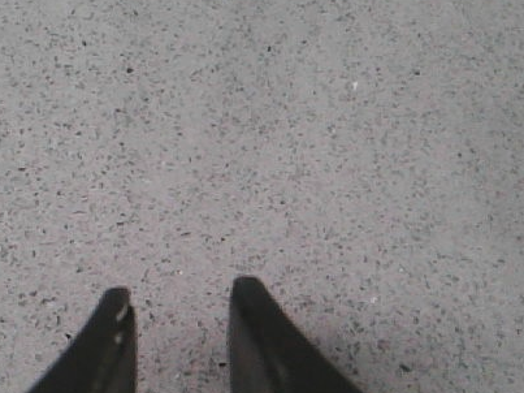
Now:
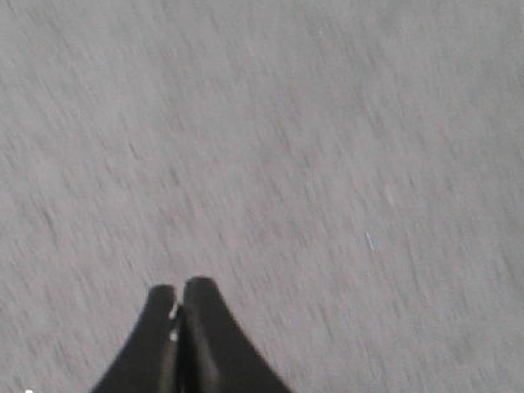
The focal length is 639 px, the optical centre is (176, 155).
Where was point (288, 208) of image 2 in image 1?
[248, 99]
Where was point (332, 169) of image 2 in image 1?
[295, 59]
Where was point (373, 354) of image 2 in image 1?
[334, 242]
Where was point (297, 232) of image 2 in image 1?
[258, 123]
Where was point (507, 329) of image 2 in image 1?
[471, 215]
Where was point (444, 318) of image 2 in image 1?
[407, 205]
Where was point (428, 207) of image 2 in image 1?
[394, 96]
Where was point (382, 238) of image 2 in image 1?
[347, 128]
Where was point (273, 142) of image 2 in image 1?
[234, 31]
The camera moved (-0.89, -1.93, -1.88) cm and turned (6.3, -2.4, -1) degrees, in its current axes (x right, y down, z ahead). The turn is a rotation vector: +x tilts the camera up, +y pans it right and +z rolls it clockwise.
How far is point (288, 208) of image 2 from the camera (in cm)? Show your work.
Match in image 1: (248, 99)
Lens distortion: small
Without the rotation = (248, 99) rotated by (-6.3, 2.4, 1) degrees = (275, 171)
Parallax in y = 171 − 208 = -37 px
Pixels from centre = 171 − 155 = 16 px
Depth = (focal length × move down − pixels from centre × move ahead) ÷ parallax = (639 × (-1.93) − 16 × (-1.88)) ÷ (-37) = (-1233.27 − (-30.08)) ÷ (-37) = -1203.19 ÷ (-37) = 32.5 cm
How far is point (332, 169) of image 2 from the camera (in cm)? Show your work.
Match in image 1: (295, 59)
Lens distortion: small
Without the rotation = (295, 59) rotated by (-6.3, 2.4, 1) degrees = (323, 132)
Parallax in y = 132 − 169 = -37 px
Pixels from centre = 132 − 155 = -23 px
Depth = (focal length × move down − pixels from centre × move ahead) ÷ parallax = (639 × (-1.93) − (-23) × (-1.88)) ÷ (-37) = (-1233.27 − 43.24) ÷ (-37) = -1276.51 ÷ (-37) = 34.5 cm
